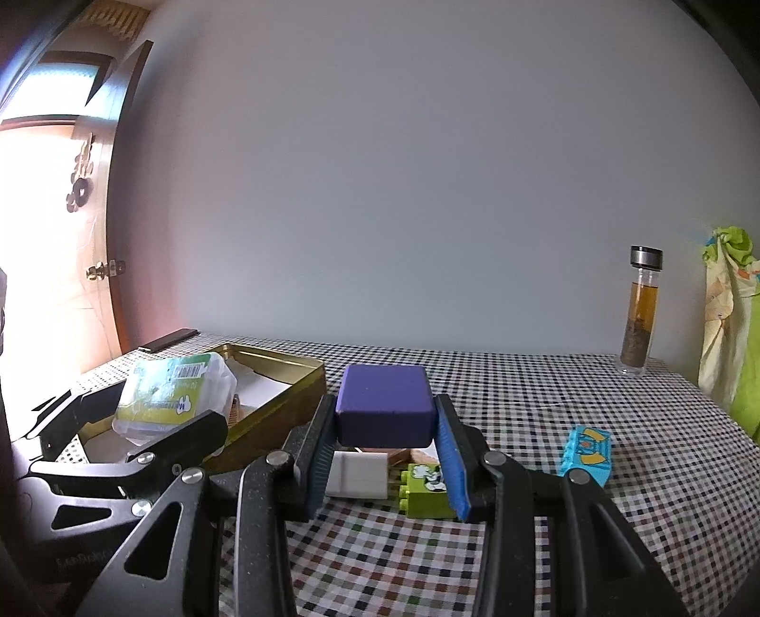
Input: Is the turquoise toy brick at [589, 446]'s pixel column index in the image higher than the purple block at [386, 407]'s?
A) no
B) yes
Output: B) yes
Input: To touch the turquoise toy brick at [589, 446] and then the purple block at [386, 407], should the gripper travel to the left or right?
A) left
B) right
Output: A) left
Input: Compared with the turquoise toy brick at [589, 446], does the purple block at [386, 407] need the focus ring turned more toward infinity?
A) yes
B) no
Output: B) no
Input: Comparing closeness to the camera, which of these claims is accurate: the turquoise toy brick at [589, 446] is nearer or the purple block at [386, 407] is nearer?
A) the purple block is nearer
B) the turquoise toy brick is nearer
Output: A) the purple block is nearer
